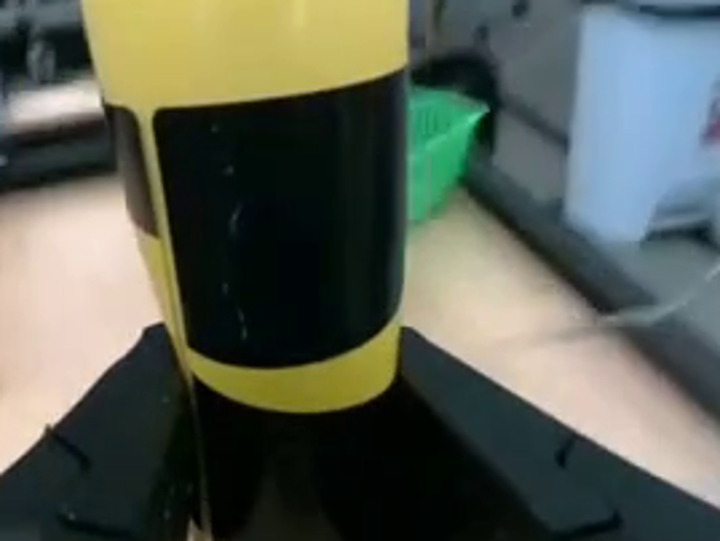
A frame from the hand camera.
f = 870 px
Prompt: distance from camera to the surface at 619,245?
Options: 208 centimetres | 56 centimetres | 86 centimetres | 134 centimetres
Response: 208 centimetres

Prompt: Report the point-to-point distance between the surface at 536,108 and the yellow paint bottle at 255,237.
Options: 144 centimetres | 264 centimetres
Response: 264 centimetres

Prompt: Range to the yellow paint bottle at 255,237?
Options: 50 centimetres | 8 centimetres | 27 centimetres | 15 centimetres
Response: 8 centimetres

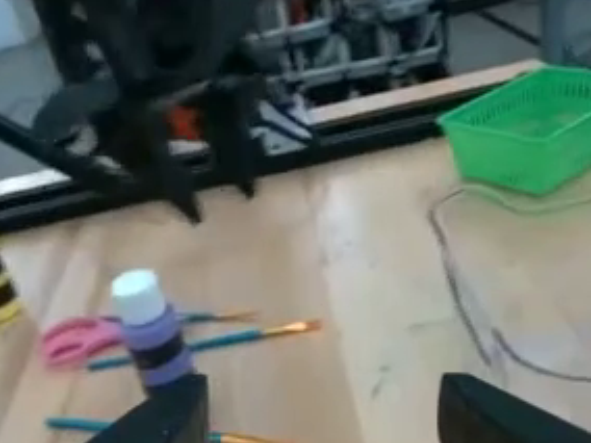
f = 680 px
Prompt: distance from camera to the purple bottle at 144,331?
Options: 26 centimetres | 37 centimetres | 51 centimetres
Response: 37 centimetres

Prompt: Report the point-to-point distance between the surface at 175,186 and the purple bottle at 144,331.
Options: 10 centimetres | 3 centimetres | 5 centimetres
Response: 10 centimetres

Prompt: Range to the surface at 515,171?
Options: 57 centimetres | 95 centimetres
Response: 57 centimetres

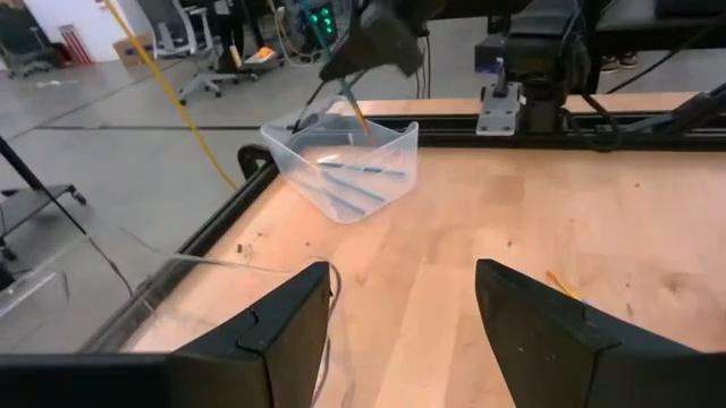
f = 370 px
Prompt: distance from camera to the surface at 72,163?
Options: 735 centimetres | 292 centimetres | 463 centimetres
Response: 292 centimetres

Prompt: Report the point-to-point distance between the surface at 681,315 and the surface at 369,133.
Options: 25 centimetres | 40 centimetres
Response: 40 centimetres

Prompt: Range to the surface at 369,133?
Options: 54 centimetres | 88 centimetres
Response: 54 centimetres

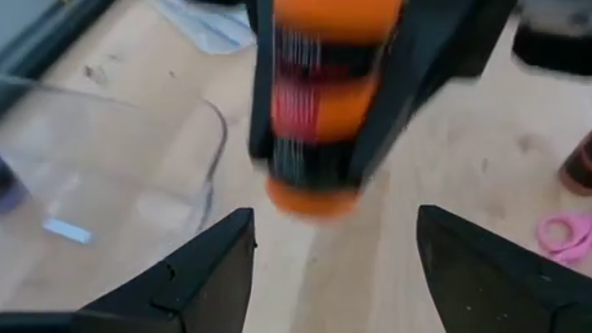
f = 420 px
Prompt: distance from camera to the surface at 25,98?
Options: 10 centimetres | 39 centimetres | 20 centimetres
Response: 39 centimetres

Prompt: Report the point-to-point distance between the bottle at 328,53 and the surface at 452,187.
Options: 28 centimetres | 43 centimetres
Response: 28 centimetres

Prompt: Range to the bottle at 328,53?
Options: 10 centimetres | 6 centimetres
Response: 10 centimetres

